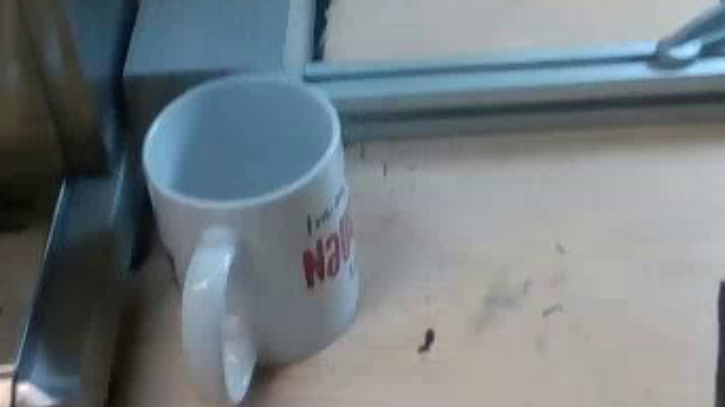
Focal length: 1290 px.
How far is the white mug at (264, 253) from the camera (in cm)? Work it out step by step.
True span ≈ 12.5 cm
Edge pixels: (226, 77), (288, 361)
Span in the image = √((288 - 226)² + (361 - 77)²) = 291 px
Depth = focal length × true span / span in the image = 1290 × 12.5 / 291 = 55.4 cm
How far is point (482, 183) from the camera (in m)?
0.631
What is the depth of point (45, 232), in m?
0.556
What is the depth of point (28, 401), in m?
0.487
